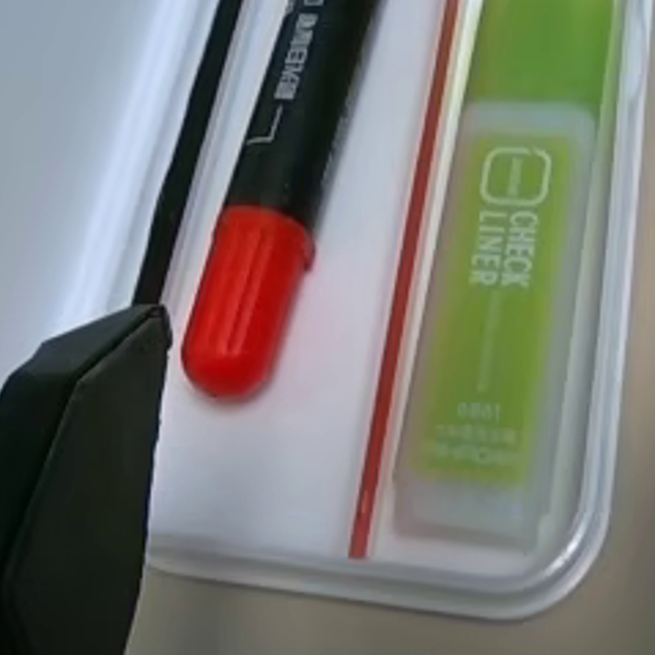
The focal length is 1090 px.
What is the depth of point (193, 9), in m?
0.219
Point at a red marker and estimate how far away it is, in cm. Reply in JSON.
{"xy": [297, 116], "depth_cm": 20.3}
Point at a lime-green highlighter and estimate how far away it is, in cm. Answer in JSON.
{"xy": [527, 212], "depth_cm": 18.4}
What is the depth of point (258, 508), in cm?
18.6
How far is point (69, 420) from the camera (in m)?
0.096
